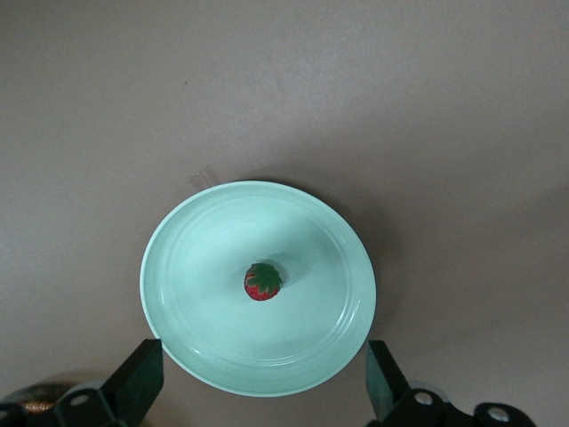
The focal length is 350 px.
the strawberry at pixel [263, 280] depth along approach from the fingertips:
11.6 centimetres
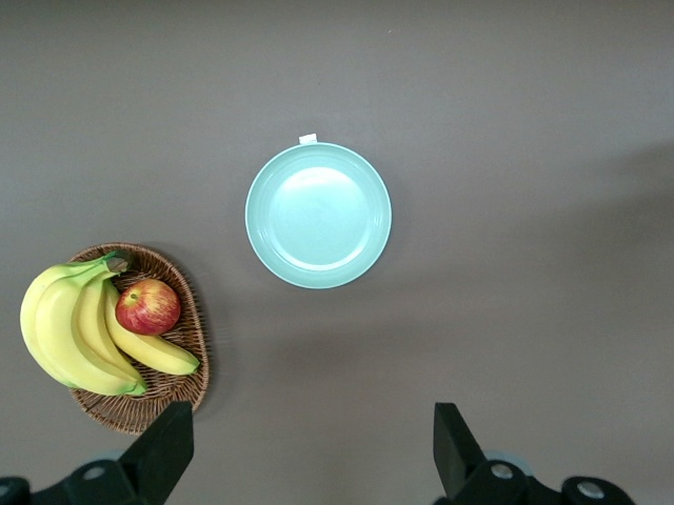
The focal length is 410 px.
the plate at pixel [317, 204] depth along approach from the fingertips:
41.3 centimetres
